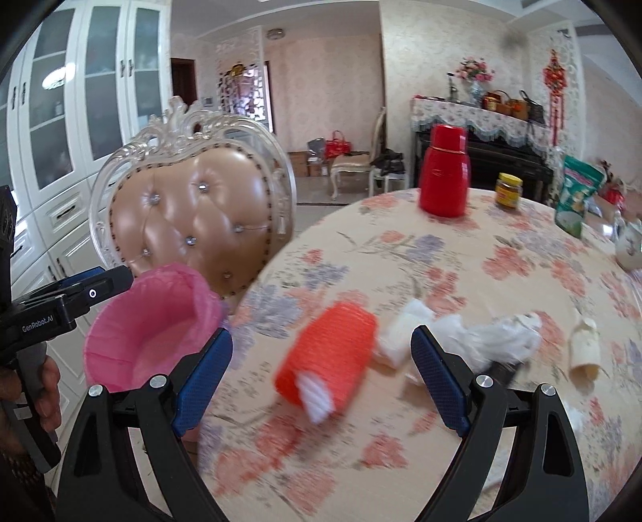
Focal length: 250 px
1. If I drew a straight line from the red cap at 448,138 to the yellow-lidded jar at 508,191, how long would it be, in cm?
Around 30.0 cm
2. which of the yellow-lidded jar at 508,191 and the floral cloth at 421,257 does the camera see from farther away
The yellow-lidded jar
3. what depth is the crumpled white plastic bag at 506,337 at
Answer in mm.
Around 181 mm
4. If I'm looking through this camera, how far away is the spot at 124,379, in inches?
Around 11.2 in
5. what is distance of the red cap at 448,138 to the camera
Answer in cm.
Around 49.6 cm
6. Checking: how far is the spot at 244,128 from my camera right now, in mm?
Around 499 mm
